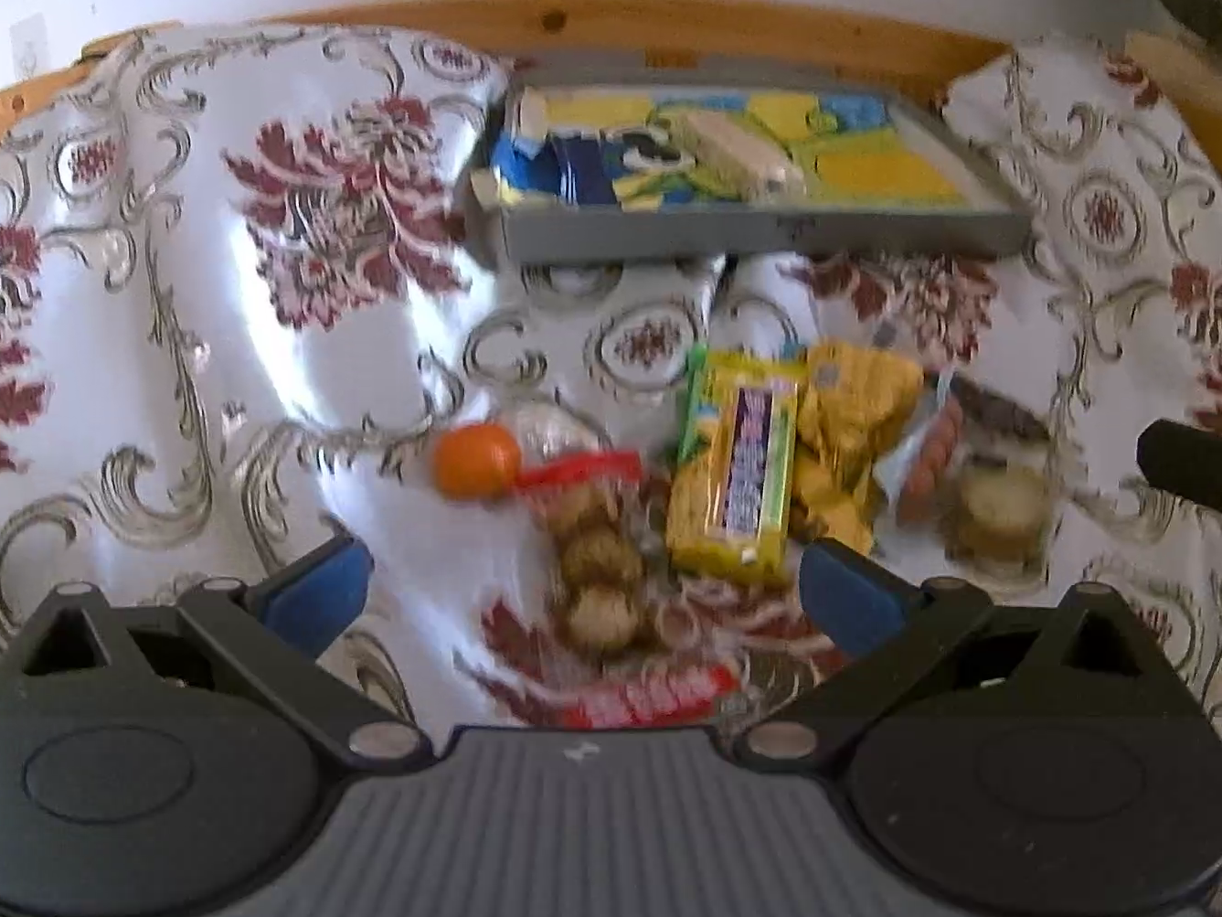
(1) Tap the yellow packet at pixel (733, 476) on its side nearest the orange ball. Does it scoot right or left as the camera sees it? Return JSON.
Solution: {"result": "right"}
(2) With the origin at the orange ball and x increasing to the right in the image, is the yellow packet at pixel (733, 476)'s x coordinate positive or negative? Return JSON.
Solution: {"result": "positive"}
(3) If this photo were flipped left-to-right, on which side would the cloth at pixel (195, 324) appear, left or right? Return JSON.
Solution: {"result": "right"}
